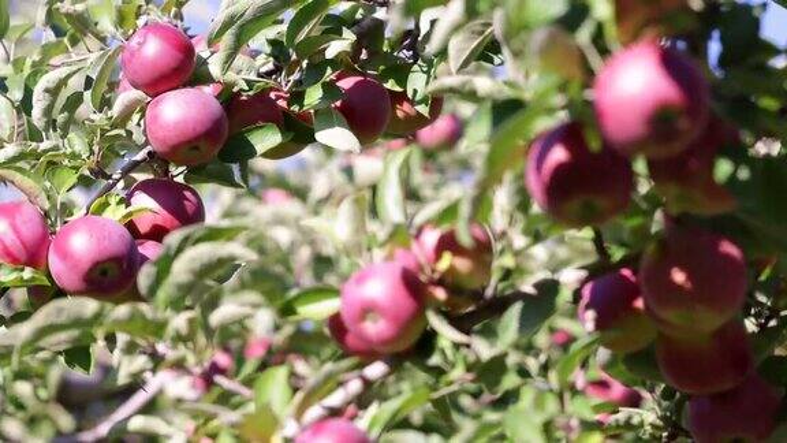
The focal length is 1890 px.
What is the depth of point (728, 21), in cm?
131.5
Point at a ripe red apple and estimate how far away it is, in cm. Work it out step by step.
Position in the image: (651, 100)
Edges: (604, 64), (696, 136)
Size in the image = sqrt((696 - 604)**2 + (136 - 64)**2) = 117 px
Physical size ~ 7.3 cm
Distance from the camera = focal length * physical size / size in the image = 1890 * 7.3 / 117 = 117.9 cm
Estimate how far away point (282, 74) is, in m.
1.777
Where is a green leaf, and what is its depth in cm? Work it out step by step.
Position in the image: (198, 270)
Edges: (155, 297), (239, 245)
Size in the image = sqrt((239 - 155)**2 + (297 - 245)**2) = 99 px
Physical size ~ 7.3 cm
Distance from the camera = focal length * physical size / size in the image = 1890 * 7.3 / 99 = 139.4 cm
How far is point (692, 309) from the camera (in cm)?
129.2
